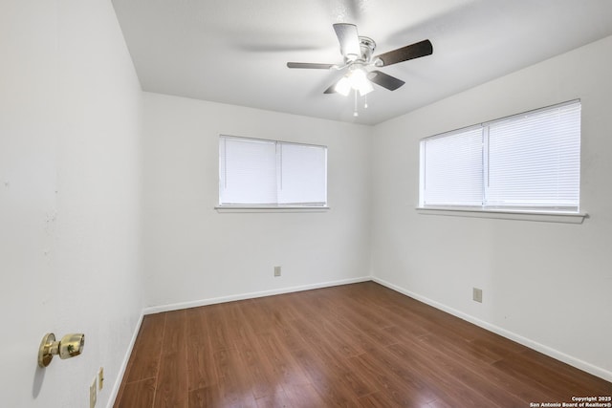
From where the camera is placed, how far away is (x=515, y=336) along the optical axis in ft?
7.68

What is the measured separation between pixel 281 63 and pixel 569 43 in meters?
2.14

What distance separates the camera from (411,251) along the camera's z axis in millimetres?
3412

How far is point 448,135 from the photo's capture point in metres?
3.01

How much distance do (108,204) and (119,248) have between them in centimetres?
38

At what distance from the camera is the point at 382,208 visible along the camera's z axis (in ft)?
12.8

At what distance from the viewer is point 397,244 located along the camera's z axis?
363 cm

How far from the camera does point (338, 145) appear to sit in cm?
386

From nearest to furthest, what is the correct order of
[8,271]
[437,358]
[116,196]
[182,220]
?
[8,271]
[116,196]
[437,358]
[182,220]

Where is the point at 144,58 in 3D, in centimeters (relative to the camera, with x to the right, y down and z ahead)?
(-132, -119, 219)

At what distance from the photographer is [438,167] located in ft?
10.4

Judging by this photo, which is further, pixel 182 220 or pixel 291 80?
pixel 182 220

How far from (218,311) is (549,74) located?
378 centimetres

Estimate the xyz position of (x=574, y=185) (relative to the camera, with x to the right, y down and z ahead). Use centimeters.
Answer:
(206, -14, 205)

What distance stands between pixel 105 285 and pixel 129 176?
1.00 metres

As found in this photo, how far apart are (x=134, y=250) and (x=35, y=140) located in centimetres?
193

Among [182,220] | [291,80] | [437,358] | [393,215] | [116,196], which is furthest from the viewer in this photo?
[393,215]

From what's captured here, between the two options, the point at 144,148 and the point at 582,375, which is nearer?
the point at 582,375

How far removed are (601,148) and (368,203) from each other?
2511mm

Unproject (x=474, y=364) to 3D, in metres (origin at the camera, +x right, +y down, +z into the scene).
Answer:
(1.28, 1.22, 2.02)

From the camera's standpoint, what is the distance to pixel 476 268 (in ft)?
8.71

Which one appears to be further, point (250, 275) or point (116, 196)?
point (250, 275)

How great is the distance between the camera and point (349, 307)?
3090 millimetres
